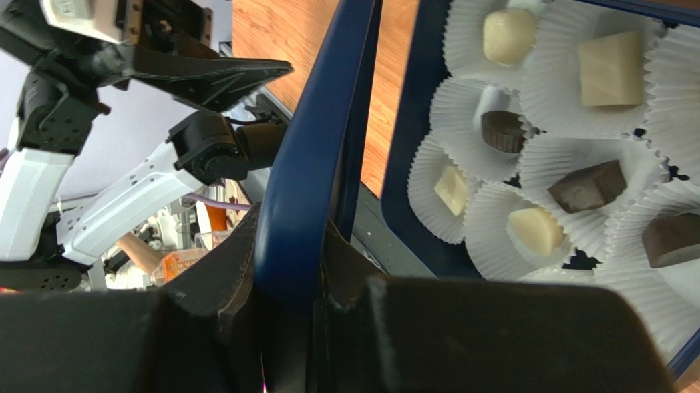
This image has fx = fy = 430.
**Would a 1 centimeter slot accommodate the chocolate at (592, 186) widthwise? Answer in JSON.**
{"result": false}

